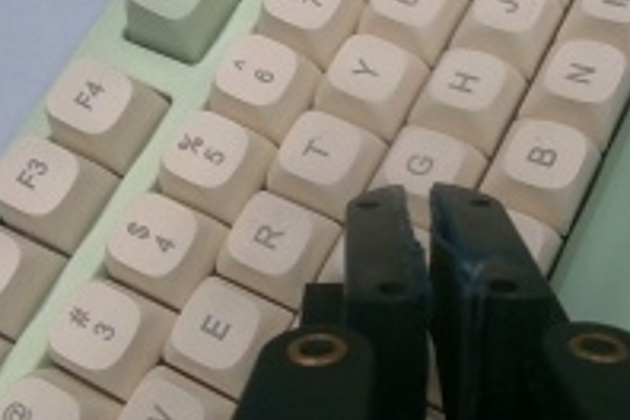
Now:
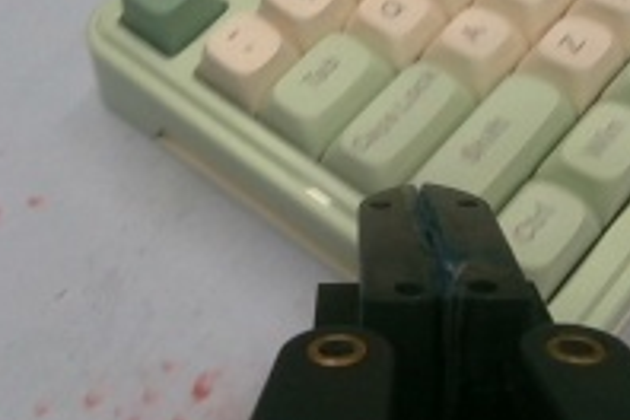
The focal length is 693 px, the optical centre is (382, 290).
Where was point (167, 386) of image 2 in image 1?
out of view
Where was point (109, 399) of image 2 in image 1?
out of view
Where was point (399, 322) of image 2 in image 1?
on the gripper
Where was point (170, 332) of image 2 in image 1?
out of view
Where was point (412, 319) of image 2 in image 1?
on the gripper
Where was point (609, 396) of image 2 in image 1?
on the gripper
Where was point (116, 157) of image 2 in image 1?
out of view
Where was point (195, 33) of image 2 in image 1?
out of view
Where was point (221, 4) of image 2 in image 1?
out of view
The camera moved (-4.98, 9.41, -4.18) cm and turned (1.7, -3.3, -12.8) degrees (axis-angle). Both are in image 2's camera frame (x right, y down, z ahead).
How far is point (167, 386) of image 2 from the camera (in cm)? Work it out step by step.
Same point in image 1: out of view, so can't triangulate
Estimated depth ~ 15.7 cm
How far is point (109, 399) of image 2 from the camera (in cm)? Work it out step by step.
Same point in image 1: out of view, so can't triangulate
Estimated depth ~ 15.8 cm
